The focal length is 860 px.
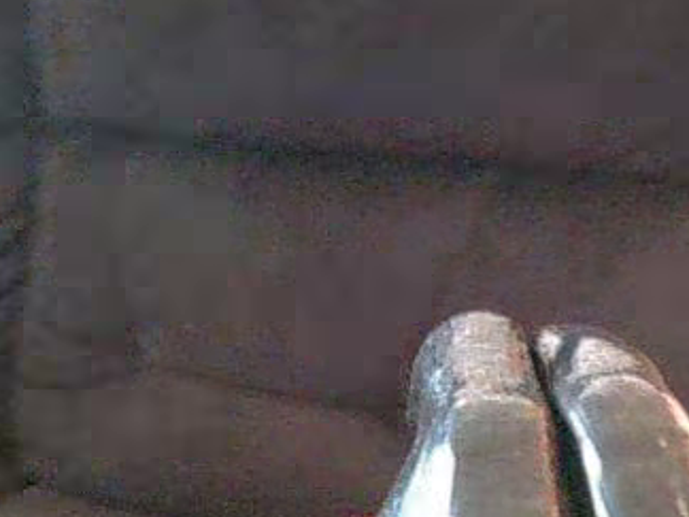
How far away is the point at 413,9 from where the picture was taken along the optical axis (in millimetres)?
589

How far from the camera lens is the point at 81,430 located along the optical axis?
0.777 m

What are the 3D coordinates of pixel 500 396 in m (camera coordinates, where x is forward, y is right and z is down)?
(0.070, 0.013, 0.012)

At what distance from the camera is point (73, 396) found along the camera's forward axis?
798 mm

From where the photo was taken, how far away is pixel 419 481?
2.48 inches

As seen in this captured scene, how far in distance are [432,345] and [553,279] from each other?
1.745ft

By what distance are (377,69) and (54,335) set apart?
0.413 metres

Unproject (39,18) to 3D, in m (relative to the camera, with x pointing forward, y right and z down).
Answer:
(0.753, -0.249, -0.196)

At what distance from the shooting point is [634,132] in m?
0.555

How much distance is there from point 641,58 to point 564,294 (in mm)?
166

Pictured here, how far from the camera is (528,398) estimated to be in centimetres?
7.1

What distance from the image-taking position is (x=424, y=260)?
643 millimetres

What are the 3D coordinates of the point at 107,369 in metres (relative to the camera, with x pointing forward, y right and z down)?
(0.785, -0.212, 0.100)

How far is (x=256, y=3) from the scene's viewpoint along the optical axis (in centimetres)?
63.9

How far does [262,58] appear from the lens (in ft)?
2.123
